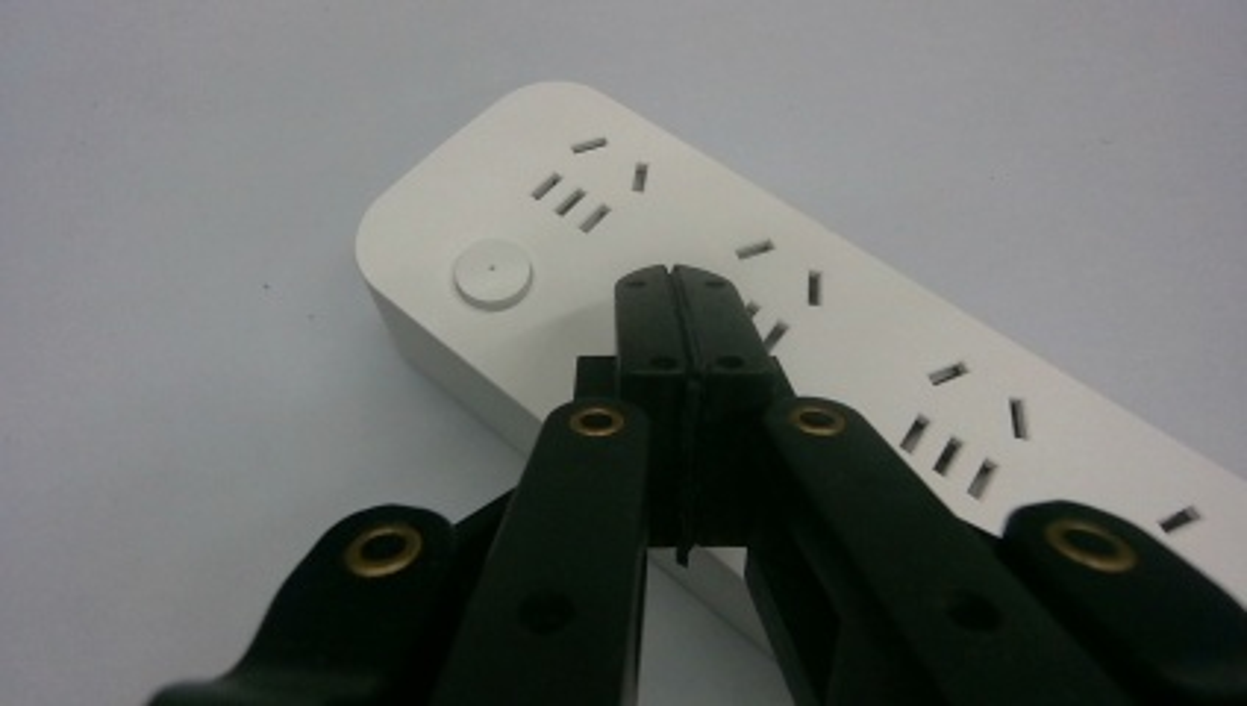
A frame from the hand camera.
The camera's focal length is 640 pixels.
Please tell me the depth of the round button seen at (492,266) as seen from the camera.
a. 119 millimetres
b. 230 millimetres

a

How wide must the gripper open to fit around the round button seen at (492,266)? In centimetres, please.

1.4 centimetres

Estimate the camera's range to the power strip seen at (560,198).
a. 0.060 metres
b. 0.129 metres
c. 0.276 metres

b

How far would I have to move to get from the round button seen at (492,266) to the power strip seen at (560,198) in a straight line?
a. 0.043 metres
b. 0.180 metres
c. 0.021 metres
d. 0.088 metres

c

